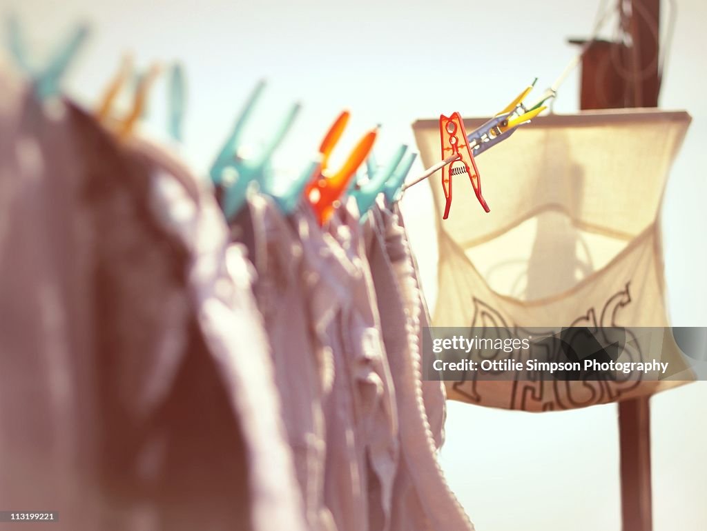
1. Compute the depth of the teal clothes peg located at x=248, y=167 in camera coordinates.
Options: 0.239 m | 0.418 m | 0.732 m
0.732 m
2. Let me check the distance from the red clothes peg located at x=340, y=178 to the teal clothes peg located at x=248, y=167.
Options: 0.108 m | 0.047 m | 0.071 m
0.108 m
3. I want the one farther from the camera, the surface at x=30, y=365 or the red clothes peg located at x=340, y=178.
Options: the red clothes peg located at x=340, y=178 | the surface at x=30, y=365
the red clothes peg located at x=340, y=178
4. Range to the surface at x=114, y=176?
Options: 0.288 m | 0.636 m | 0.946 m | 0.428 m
0.636 m
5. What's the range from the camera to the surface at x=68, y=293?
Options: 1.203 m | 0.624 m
0.624 m
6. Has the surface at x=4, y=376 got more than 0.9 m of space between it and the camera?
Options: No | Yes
No
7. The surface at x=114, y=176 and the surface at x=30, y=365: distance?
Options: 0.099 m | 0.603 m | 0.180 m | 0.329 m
0.099 m
